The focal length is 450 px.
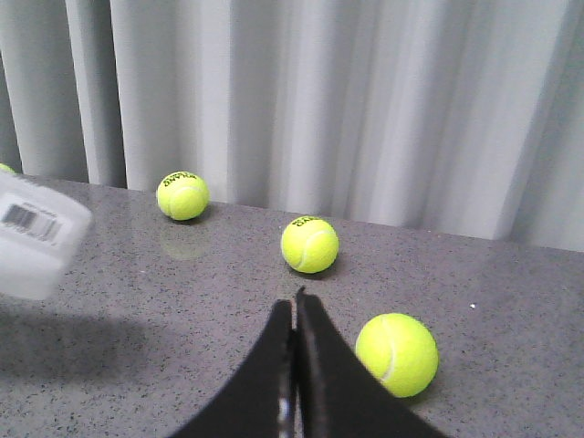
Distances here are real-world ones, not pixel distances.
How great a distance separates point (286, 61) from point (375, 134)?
0.532 feet

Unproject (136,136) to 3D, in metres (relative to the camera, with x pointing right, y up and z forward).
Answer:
(-0.227, 0.107, 0.671)

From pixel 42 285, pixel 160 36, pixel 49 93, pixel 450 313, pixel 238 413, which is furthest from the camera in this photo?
pixel 49 93

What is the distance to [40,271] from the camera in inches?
11.16

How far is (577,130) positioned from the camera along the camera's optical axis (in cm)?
60.5

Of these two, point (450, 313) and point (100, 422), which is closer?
point (100, 422)

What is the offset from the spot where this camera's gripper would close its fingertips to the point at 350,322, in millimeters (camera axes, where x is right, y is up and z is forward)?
(60, -85, 345)

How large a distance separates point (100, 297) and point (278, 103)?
35.4 centimetres

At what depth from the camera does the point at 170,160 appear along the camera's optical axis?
2.324ft

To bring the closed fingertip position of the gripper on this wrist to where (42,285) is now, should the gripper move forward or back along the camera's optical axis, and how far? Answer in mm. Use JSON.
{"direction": "forward", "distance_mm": 173}

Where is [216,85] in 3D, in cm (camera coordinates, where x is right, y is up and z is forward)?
(-9.9, 16.8, 61.6)

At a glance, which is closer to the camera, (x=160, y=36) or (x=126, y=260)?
(x=126, y=260)

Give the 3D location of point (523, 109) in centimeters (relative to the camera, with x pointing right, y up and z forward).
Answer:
(29.6, 12.5, 57.3)

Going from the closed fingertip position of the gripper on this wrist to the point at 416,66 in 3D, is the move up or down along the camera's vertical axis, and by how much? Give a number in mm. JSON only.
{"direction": "up", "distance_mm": 214}

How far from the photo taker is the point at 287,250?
1.686 ft

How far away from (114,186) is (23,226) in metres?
0.467

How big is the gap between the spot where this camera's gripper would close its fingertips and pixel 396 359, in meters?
0.261

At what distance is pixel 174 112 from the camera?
67.9 centimetres

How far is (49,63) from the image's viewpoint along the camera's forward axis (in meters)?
0.663

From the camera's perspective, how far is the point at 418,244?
0.619 metres

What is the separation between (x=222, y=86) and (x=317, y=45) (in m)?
0.137

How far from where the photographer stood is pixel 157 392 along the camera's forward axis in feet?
1.203

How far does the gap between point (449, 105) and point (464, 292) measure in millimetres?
259

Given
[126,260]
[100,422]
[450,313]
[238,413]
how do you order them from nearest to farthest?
[238,413] → [100,422] → [450,313] → [126,260]

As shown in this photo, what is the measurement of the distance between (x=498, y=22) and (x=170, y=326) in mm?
525

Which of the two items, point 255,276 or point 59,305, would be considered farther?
point 255,276

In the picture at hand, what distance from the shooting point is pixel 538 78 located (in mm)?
552
